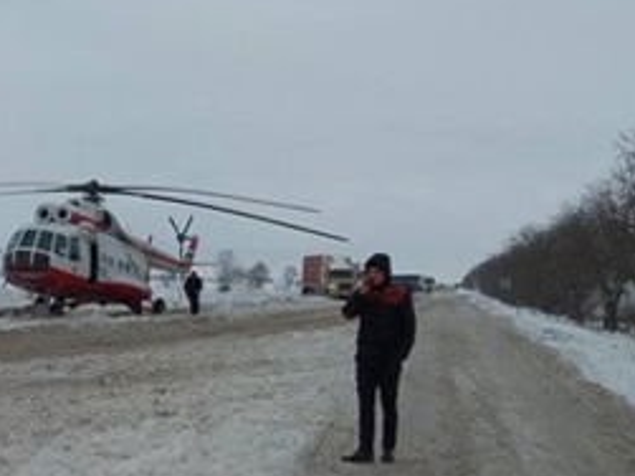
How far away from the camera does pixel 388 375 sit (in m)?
10.1

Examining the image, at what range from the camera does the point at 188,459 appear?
29.2 feet

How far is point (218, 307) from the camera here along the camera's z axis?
5055 centimetres

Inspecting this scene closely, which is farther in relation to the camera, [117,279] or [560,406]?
[117,279]

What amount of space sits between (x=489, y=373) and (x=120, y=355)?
6658 mm

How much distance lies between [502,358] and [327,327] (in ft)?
26.6

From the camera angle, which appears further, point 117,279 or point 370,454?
point 117,279

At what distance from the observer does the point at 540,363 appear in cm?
2417

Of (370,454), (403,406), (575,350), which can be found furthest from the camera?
(575,350)

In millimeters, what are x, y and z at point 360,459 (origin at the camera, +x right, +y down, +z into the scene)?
(367, 1985, 9802)

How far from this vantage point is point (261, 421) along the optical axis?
37.2 feet

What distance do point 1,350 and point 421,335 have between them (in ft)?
52.3

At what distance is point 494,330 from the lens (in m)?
39.0

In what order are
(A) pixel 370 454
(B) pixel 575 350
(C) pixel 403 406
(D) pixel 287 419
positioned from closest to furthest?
(A) pixel 370 454, (D) pixel 287 419, (C) pixel 403 406, (B) pixel 575 350

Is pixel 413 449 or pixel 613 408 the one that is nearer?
pixel 413 449

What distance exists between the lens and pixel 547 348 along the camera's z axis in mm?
31082

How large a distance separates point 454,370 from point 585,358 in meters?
9.60

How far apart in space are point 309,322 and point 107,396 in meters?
21.5

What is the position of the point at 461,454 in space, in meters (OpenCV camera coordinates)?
(1.37, 2.10, 10.77)

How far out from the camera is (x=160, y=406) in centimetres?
1193

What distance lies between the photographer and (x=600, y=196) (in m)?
74.5

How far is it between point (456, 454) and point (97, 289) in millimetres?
23372

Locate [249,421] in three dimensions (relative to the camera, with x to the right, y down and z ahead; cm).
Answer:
(-72, 192, 1124)
